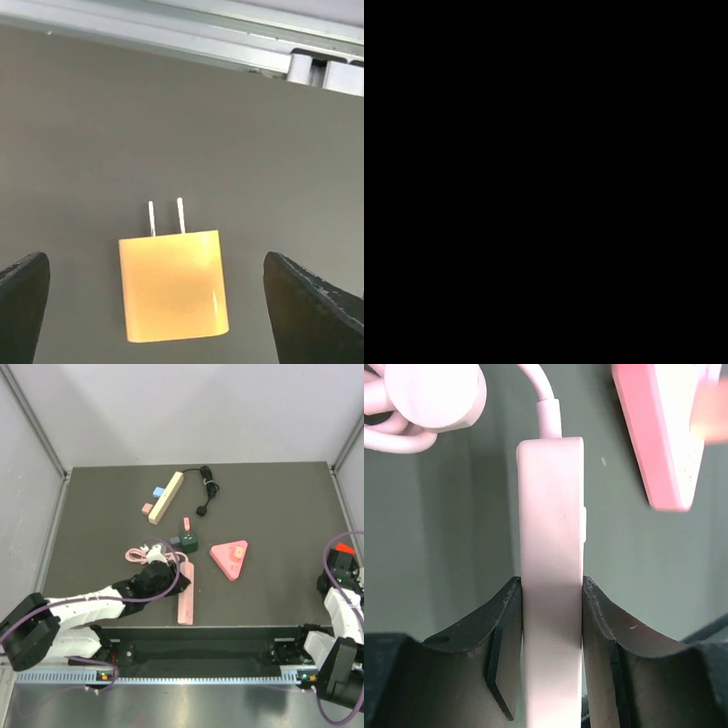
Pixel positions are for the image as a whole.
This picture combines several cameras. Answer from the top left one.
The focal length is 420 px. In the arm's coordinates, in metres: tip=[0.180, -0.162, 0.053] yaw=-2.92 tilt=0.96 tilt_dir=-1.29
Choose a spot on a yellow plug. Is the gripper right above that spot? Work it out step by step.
Yellow plug: at (175, 289)
Where the gripper would land: (161, 260)
Gap right in the picture ~ 0.006 m
Gap up in the picture ~ -0.012 m
Picture right, in the arm's axes = (cos(yaw), sin(yaw)) = (cos(-2.92), sin(-2.92)) = (-0.976, -0.220)
Picture up, in the arm's axes = (-sin(yaw), cos(yaw)) = (0.220, -0.976)
Move = gap right * picture right + gap up * picture up = 0.006 * (-0.976, -0.220) + (-0.012) * (0.220, -0.976) = (-0.008, 0.010) m
Target = tip + move = (0.180, -0.162) + (-0.008, 0.010) = (0.172, -0.152) m
Distance to move = sqrt((-0.008)**2 + 0.010**2) = 0.013 m
Lined up (within 0.02 m)? 0.013 < 0.02, so yes
